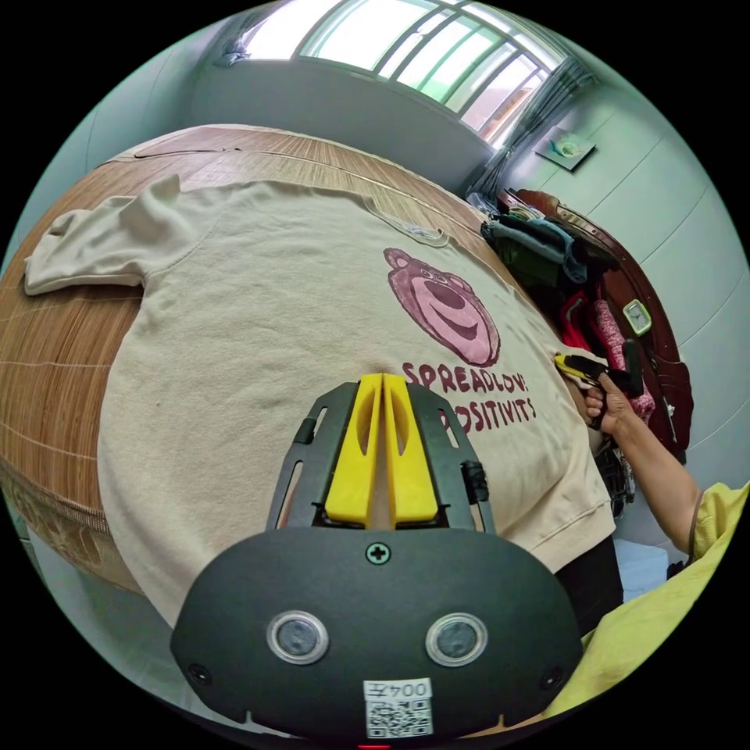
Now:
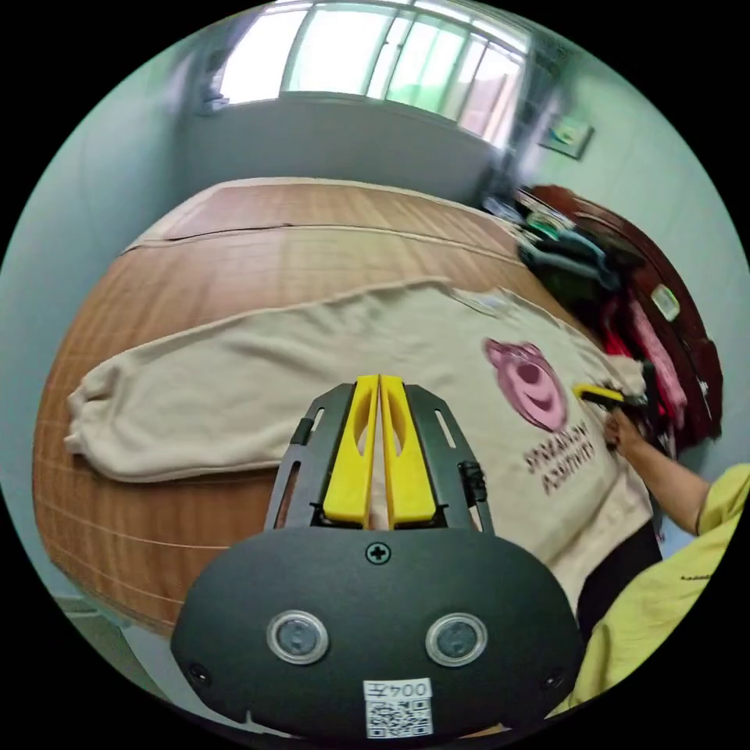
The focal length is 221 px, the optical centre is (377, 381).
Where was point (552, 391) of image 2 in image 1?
[478, 323]
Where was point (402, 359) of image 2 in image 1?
[265, 228]
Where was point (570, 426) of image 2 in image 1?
[501, 371]
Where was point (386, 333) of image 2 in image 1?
[263, 211]
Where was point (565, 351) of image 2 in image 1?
[507, 307]
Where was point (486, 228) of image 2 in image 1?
[454, 205]
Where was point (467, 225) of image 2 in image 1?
[433, 195]
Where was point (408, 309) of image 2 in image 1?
[304, 203]
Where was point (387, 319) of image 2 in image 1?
[274, 203]
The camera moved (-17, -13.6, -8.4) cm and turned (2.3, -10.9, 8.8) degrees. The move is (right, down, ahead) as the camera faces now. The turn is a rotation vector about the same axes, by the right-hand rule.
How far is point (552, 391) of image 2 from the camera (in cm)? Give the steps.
Same point in image 1: (478, 323)
Lens distortion: too large to triangulate
Depth ≈ 40.0 cm
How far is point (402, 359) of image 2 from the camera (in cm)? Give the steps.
Same point in image 1: (265, 228)
Lens distortion: too large to triangulate
Depth ≈ 34.6 cm
